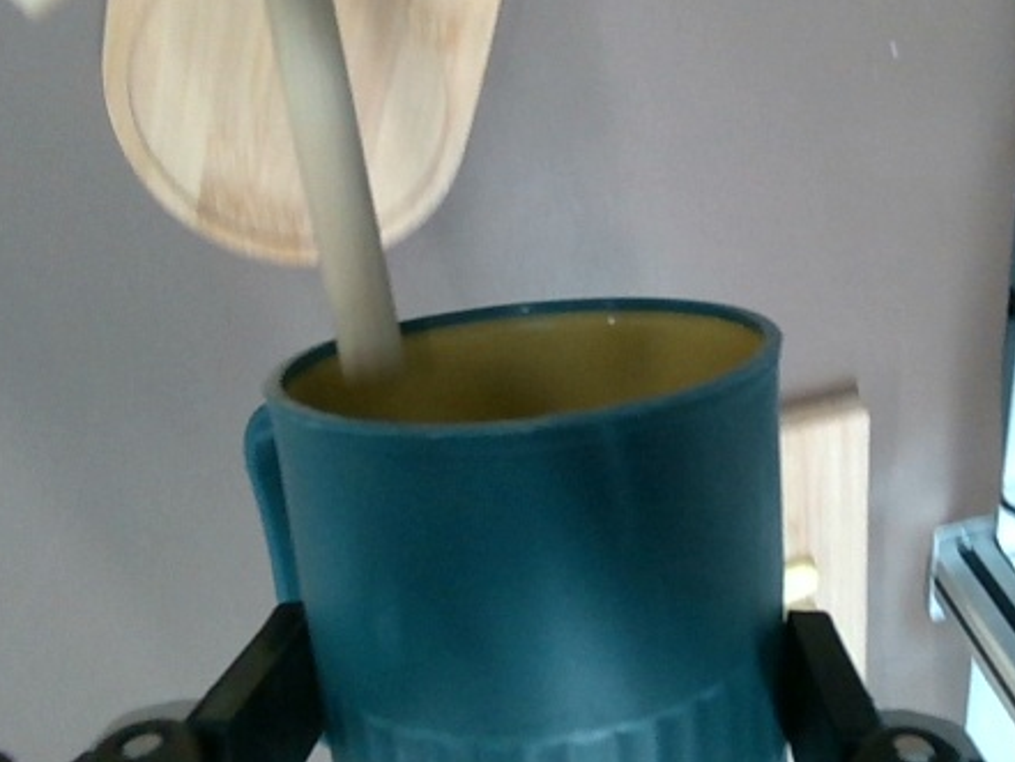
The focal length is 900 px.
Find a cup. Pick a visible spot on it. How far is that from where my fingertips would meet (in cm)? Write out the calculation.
Where the fingertips would meet: at (554, 669), depth ≈ 16.4 cm
Cup: at (523, 530), depth ≈ 10.6 cm
Ahead = object depth - fingertip depth = 10.6 - 16.4 = -5.8 cm
Right of the fingertips ≈ 0.0 cm
Down from the fingertips ≈ -3.9 cm
Straight-line distance = sqrt(ahead^2 + right^2 + down^2) = sqrt((-5.8)^2 + 0.0^2 + (-3.9)^2) = 7.0 cm
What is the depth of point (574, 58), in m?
0.37
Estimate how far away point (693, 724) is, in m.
0.12
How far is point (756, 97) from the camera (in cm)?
39.2
